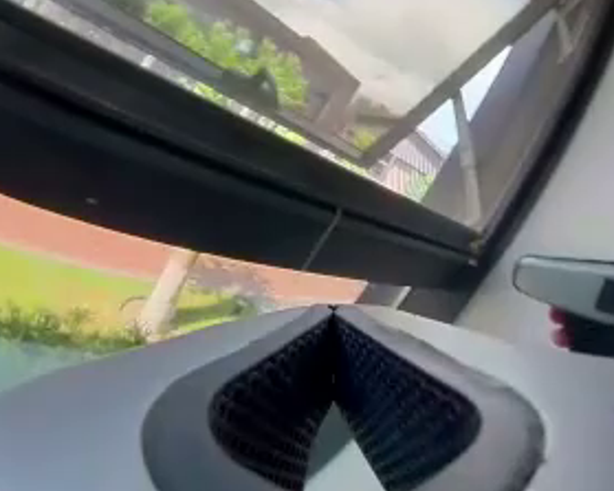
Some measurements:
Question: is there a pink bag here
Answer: no

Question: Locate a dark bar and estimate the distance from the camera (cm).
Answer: <133, 161>, 22.0 centimeters

